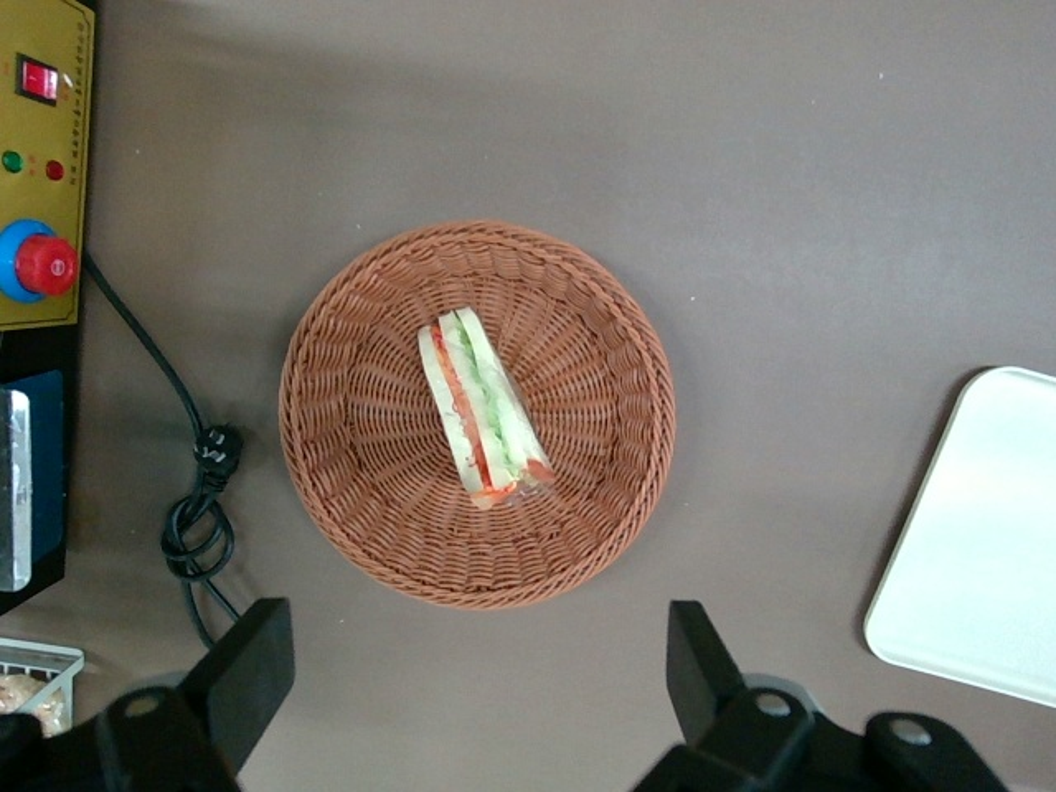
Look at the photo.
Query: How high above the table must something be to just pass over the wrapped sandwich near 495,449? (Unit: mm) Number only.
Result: 113
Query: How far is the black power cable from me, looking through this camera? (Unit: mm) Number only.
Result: 562
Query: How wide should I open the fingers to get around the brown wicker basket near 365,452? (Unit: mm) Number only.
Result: 294
